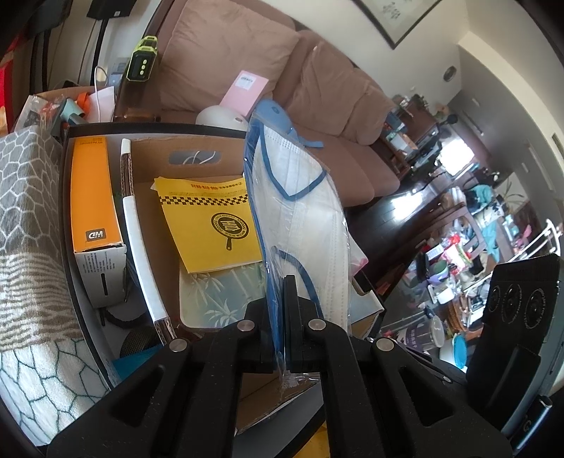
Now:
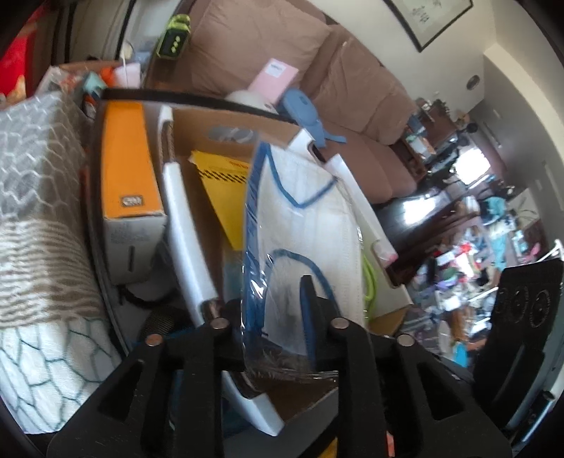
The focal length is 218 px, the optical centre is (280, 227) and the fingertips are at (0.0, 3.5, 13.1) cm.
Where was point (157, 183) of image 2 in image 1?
[117, 215]
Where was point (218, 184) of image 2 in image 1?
[177, 209]
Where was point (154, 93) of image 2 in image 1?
[116, 125]
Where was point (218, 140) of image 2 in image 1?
[180, 164]
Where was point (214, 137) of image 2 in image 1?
[176, 162]
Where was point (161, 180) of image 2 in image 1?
[121, 213]
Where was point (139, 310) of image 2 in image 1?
[120, 330]
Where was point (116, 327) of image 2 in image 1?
[99, 347]
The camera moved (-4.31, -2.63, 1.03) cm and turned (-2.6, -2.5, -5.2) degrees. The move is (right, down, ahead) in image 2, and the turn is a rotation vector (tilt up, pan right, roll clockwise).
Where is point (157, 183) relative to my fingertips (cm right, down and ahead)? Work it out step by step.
Same point in image 1: (117, 215)
Lens distortion: too large to triangulate
Estimated depth ≈ 13.4 cm
Right of the camera ≈ -8.6 cm
Down from the camera ≈ -3.1 cm
Offset = (right, down, depth) - fingertips = (-8.6, -3.1, 13.4) - (0.0, 3.5, 13.1) = (-8.6, -6.6, 0.3) cm
Between the fingers? no
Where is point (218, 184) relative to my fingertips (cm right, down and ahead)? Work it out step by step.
Same point in image 1: (177, 209)
Lens distortion: too large to triangulate
Estimated depth ≈ 17.7 cm
Right of the camera ≈ -5.3 cm
Down from the camera ≈ -3.6 cm
Offset = (right, down, depth) - fingertips = (-5.3, -3.6, 17.7) - (0.0, 3.5, 13.1) = (-5.3, -7.1, 4.6) cm
Between the fingers? no
